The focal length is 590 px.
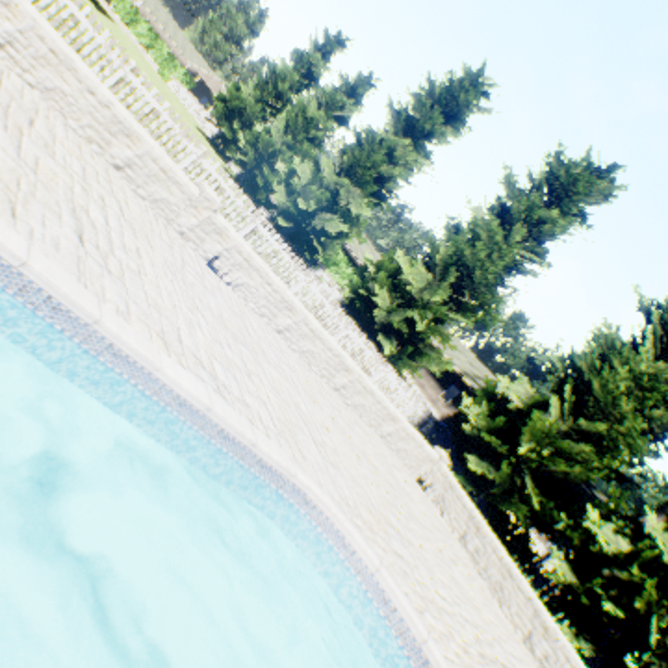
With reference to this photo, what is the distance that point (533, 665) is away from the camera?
1413cm

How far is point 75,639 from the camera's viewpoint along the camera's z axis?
6.39 metres

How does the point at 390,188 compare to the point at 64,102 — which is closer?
the point at 64,102

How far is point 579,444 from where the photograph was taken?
63.1ft

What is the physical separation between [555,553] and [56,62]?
613 inches

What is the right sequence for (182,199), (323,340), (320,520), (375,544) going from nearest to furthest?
(320,520)
(375,544)
(182,199)
(323,340)

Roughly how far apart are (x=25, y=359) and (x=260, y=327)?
6768mm

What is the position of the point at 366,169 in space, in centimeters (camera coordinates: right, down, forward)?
(153, -819, 2870)

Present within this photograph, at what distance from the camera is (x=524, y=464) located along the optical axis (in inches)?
784

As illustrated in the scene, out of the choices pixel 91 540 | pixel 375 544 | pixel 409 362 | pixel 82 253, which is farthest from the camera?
pixel 409 362

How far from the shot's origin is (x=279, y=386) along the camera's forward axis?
9.83 m

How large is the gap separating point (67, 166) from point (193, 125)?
35.6 m

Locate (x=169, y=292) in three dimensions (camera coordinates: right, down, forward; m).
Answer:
(-2.20, -0.58, 7.69)

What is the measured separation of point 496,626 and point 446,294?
486 inches

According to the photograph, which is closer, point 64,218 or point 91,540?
point 64,218

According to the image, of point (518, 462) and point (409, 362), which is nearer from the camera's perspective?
point (518, 462)

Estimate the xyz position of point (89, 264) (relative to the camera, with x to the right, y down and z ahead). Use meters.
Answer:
(-2.50, -0.72, 5.78)

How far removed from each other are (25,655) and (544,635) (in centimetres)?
1199

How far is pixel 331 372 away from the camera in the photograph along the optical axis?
14.1 metres

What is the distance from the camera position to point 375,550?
8651 mm

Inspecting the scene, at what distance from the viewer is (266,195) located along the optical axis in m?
36.1

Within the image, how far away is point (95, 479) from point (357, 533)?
348 cm

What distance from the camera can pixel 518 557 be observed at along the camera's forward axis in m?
19.5
